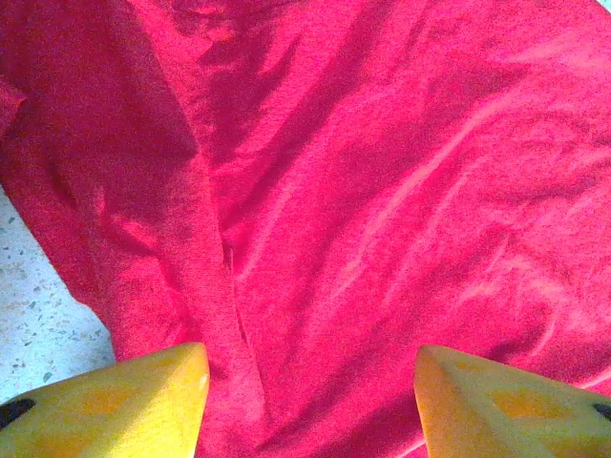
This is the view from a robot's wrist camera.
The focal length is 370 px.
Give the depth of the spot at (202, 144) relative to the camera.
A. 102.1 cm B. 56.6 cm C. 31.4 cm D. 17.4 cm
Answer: D
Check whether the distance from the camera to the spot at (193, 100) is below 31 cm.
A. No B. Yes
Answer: B
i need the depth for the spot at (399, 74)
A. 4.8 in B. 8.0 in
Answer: B
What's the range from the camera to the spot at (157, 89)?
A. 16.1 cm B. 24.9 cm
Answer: A
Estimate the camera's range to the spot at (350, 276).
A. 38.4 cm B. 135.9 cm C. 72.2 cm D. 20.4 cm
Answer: D
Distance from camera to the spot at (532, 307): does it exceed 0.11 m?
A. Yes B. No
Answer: A
